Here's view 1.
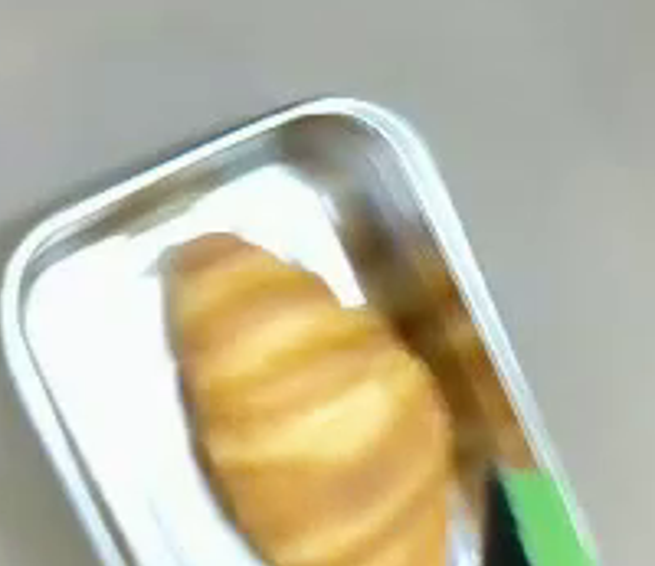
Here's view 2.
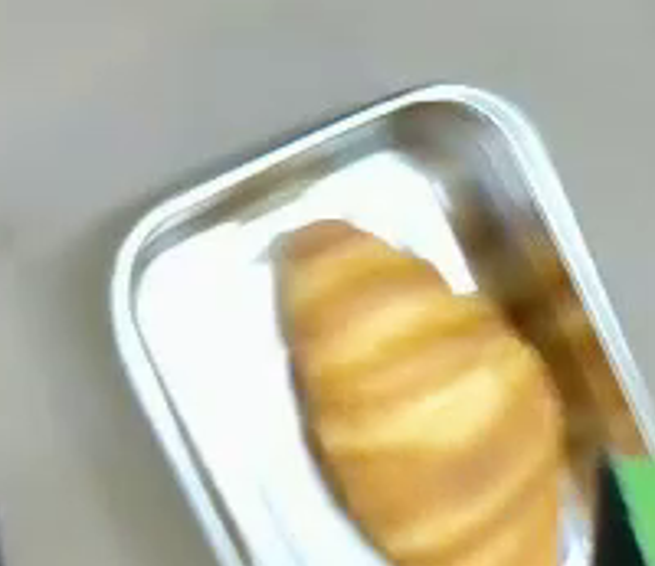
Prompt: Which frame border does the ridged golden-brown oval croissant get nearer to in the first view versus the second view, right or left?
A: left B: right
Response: A

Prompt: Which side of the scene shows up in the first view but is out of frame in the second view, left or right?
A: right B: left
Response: A

